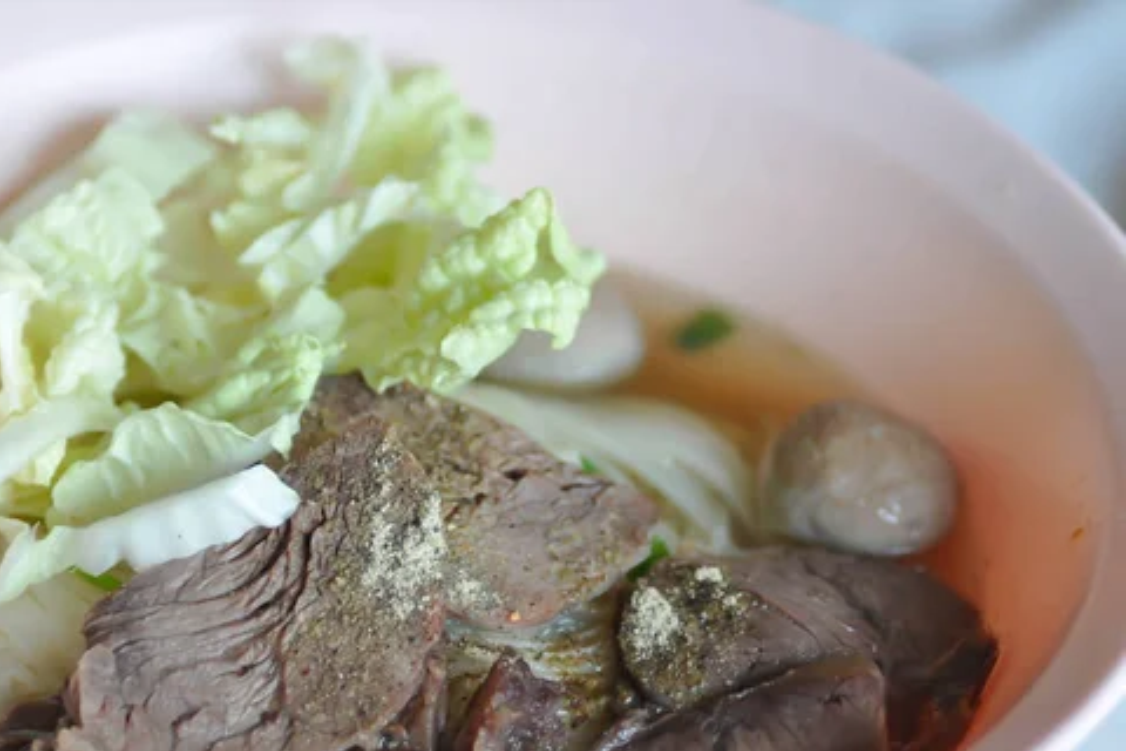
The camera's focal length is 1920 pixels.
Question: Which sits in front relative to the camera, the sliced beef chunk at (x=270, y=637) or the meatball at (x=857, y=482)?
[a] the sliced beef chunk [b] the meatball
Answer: a

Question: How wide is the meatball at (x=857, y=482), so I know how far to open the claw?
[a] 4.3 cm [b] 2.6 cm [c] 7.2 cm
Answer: b

